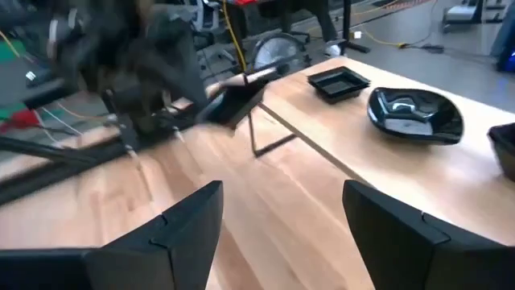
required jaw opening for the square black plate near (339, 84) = 6.2 cm.
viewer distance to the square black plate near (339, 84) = 36.0 cm.
